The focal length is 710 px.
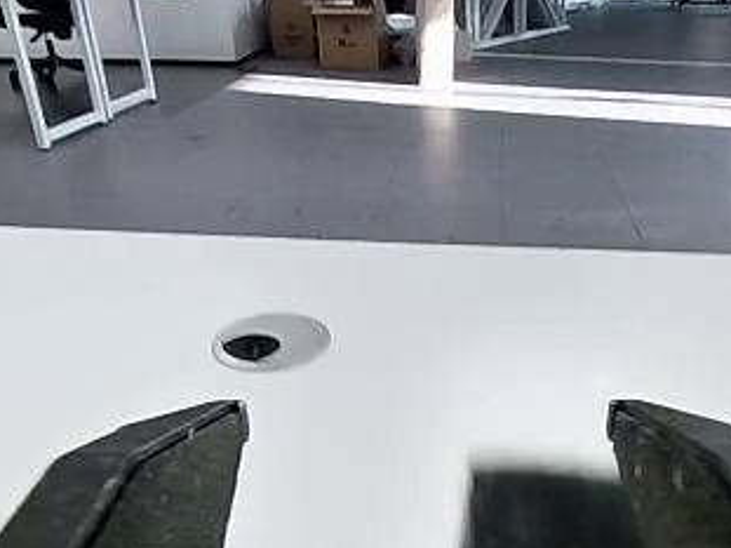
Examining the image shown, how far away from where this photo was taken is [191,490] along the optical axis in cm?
7.9

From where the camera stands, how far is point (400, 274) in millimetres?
422

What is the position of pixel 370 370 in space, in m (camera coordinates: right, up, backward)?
(0.002, -0.045, -0.333)

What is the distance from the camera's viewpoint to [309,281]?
422 millimetres

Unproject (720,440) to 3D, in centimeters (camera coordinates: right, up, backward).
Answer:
(3.8, -1.8, -7.1)

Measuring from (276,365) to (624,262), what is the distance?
8.82 inches

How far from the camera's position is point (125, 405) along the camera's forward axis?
31.9 centimetres

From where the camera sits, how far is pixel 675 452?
0.242 feet

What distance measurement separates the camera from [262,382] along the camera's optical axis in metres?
0.33

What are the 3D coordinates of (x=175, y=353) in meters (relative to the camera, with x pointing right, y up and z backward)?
(-0.092, -0.040, -0.356)

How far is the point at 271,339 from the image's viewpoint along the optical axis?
363 mm

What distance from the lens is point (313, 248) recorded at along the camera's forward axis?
46.4 centimetres

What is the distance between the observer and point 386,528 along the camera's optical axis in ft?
0.77
